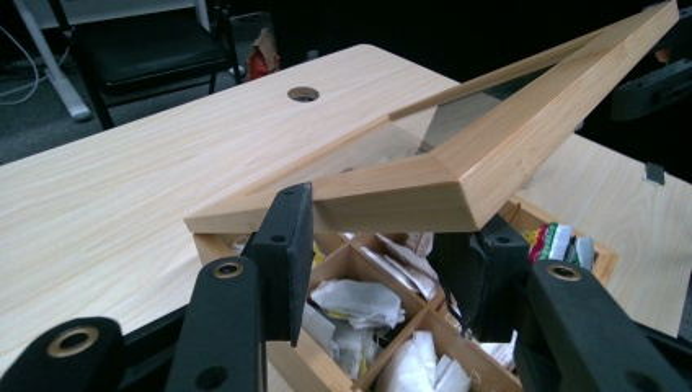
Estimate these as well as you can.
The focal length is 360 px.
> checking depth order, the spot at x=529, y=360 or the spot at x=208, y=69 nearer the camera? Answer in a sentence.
Between the spot at x=529, y=360 and the spot at x=208, y=69, the one closer to the camera is the spot at x=529, y=360.
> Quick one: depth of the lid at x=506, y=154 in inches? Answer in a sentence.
The lid at x=506, y=154 has a depth from the camera of 3.3 inches.
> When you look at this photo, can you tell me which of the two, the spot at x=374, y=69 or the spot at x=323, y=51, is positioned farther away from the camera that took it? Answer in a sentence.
Comparing the spot at x=374, y=69 with the spot at x=323, y=51, the object at greater depth is the spot at x=323, y=51.
